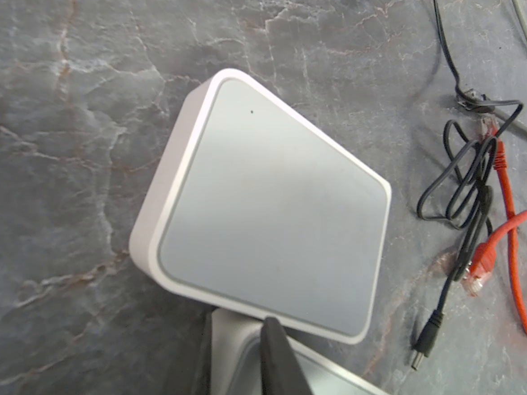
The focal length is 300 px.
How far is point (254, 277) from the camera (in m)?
0.10
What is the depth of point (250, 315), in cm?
9.9
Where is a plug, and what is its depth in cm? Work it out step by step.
Location: (425, 340)
Opposite edges: (412, 367), (440, 311)
Span in the image = √((440 − 412)² + (367 − 311)²) = 63 px
Actual span ≈ 3.6 cm
Depth = focal length × actual span ÷ span in the image = 300 × 3.6 ÷ 63 = 17.1 cm
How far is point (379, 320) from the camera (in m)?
0.17
